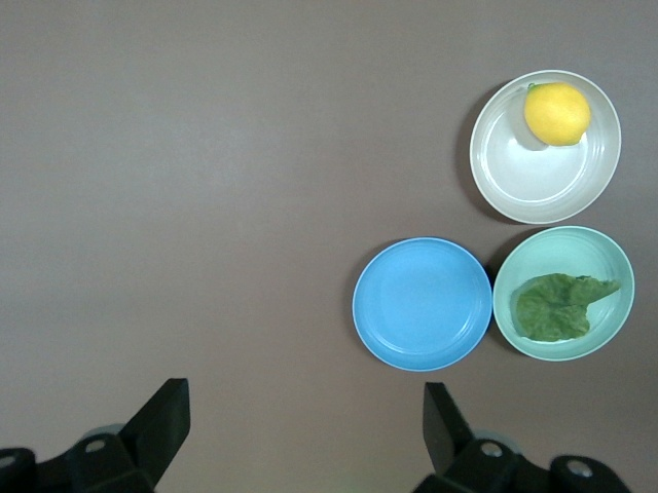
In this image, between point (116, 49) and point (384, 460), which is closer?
point (116, 49)

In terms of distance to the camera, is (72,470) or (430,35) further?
(430,35)

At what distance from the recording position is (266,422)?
0.626 meters

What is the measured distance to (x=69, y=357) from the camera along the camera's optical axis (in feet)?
2.017

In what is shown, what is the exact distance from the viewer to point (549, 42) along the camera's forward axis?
520 millimetres

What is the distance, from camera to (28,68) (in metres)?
0.540

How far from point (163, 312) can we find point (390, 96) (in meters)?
0.453

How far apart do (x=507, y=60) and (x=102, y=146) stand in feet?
1.861

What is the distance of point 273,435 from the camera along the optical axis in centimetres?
63.0

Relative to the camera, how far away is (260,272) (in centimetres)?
58.5

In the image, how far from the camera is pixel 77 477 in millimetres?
93

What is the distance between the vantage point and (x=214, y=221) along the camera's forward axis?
1.879 ft

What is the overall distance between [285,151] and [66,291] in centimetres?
39.2

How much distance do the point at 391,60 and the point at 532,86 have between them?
0.184 meters

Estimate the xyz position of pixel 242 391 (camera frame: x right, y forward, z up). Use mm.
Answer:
(-140, 618, -219)

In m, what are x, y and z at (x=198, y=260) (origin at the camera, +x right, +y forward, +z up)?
(-0.195, 0.583, -0.014)

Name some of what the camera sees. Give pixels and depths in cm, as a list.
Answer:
- mint-green plate [576,253]: 56.0 cm
- lettuce [556,306]: 57.2 cm
- lemon [558,114]: 47.4 cm
- beige-white plate [524,180]: 54.5 cm
- empty blue plate [422,304]: 57.9 cm

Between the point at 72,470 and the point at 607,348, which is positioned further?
the point at 607,348
